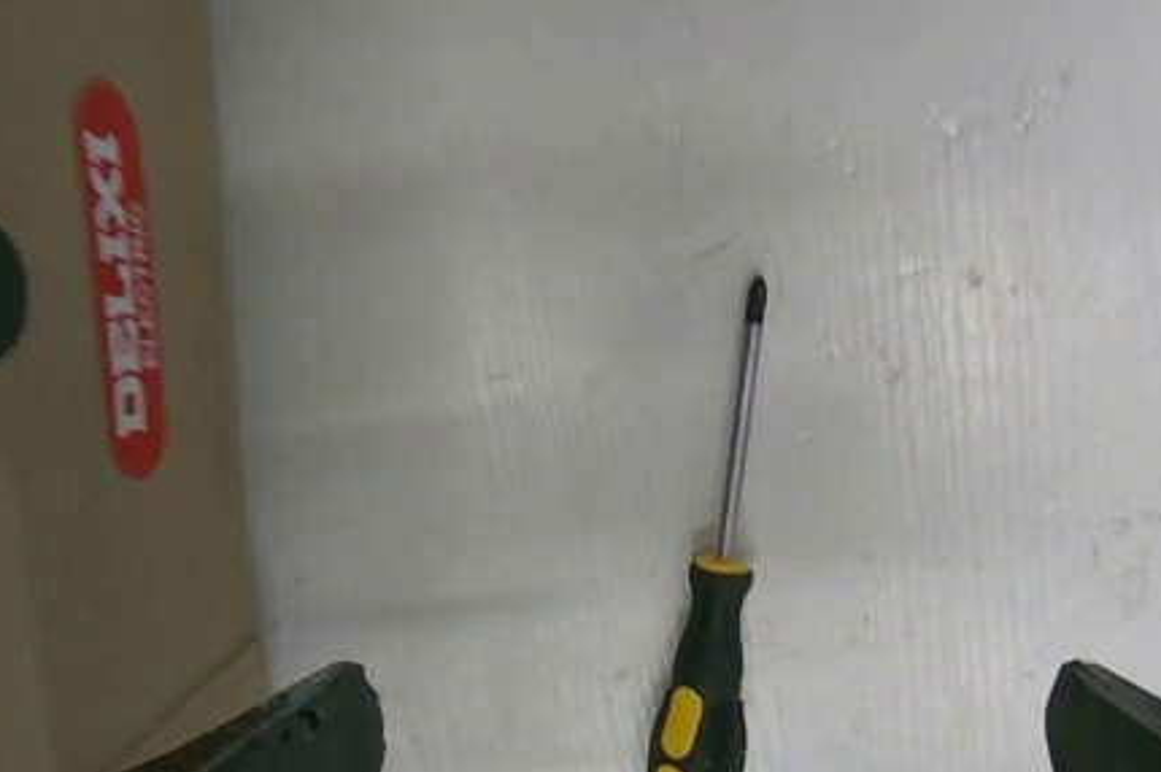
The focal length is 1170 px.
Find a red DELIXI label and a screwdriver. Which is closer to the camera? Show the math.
Red DELIXI label: at (109, 149), depth ≈ 22.4 cm
Screwdriver: at (697, 722), depth ≈ 31.0 cm
Depths: 22.4 < 31.0
Answer: red DELIXI label
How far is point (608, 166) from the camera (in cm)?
29.2
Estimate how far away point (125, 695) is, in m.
0.234
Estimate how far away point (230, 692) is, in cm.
29.5
